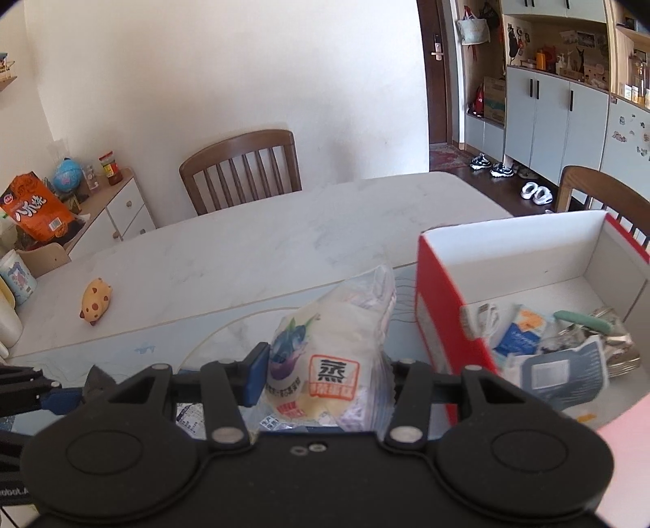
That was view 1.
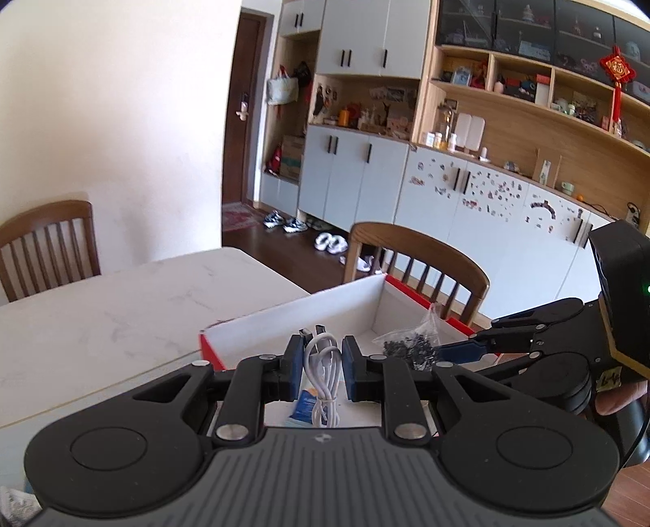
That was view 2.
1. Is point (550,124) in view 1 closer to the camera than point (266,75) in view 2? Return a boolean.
True
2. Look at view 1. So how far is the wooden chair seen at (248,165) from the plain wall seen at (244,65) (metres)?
0.409 meters.
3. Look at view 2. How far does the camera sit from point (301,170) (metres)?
2.633 meters.
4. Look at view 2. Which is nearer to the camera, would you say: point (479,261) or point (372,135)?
Point (479,261).
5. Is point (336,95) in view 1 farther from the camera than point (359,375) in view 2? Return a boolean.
True
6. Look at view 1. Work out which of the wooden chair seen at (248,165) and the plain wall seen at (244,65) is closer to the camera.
The plain wall.
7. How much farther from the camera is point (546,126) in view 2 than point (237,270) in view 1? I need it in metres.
0.936 meters.
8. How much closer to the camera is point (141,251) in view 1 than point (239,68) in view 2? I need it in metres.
1.928 meters.
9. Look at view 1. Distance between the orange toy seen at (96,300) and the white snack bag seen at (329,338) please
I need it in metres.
0.466 meters.
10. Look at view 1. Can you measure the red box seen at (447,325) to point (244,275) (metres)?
0.301 meters.
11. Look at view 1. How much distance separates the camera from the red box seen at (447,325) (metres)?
0.222 meters.
